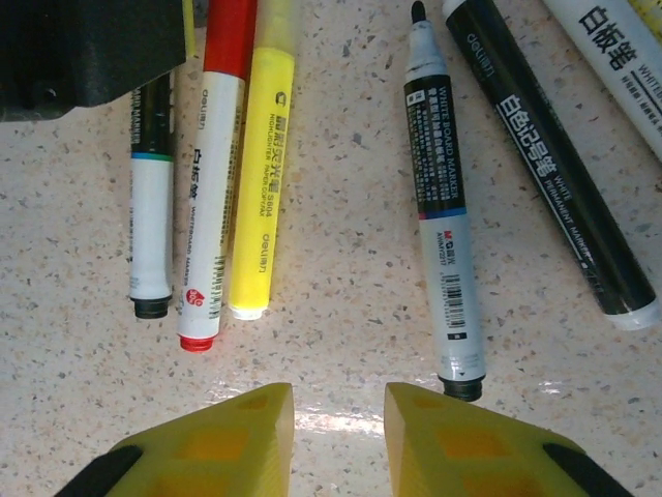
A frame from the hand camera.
From the black marker @ <548, 155> to the spot at pixel <602, 47> it is 33 millimeters.
From the spot at pixel <29, 227> to the spot at pixel <166, 447> it is 178 millimeters.
From the spot at pixel <428, 117> to the spot at pixel <268, 281> it is 81 millimeters.
